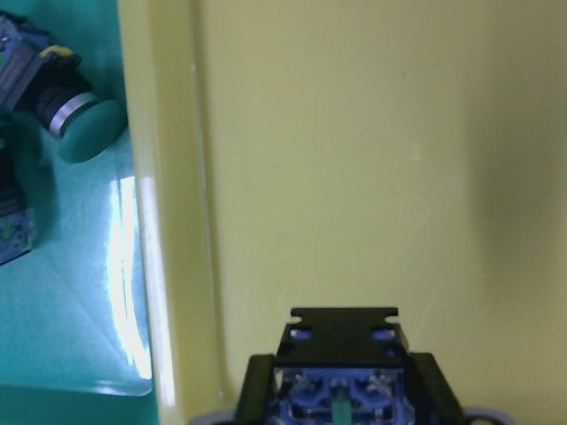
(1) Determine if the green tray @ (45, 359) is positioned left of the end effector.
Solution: Yes.
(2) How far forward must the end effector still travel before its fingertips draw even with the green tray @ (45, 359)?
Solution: Roughly 14.4 centimeters.
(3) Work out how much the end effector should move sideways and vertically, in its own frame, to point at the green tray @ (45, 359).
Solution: Left: 16.4 centimeters, down: 5.5 centimeters.
